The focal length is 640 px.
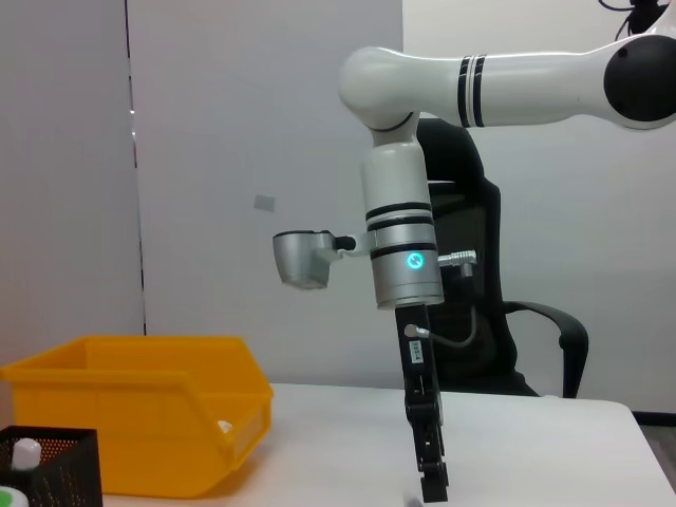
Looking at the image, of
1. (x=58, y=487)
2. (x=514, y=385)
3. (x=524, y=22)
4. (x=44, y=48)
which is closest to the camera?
(x=58, y=487)

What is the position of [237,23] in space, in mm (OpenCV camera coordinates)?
(-132, -328, 913)

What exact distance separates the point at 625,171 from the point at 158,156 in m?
2.090

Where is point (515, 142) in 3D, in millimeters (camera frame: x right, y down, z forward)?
(734, -453, 2562)

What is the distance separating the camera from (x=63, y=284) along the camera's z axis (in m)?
0.773

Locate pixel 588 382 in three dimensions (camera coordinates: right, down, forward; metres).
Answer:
(1.048, 0.516, 2.637)

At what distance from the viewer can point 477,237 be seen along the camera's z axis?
1.948 metres

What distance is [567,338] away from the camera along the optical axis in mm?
1539

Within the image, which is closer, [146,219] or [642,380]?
[146,219]

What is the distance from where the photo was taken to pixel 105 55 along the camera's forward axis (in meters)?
0.883

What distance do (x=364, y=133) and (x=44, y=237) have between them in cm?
43.2

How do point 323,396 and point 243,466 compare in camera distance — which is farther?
point 323,396

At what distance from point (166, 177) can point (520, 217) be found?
6.314 ft

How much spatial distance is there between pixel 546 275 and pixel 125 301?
2.045 m

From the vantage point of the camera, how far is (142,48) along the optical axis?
0.941 m

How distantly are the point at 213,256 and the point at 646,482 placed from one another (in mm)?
620

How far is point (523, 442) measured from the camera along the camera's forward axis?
2.259 ft

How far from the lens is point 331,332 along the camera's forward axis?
3.059 ft

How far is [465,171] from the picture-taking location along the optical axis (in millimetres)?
1952

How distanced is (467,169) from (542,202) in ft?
2.488

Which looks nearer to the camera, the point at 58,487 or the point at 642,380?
the point at 58,487

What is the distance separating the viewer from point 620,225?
2.528 m

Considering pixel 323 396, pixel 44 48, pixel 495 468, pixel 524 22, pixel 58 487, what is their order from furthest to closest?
pixel 524 22
pixel 323 396
pixel 44 48
pixel 495 468
pixel 58 487
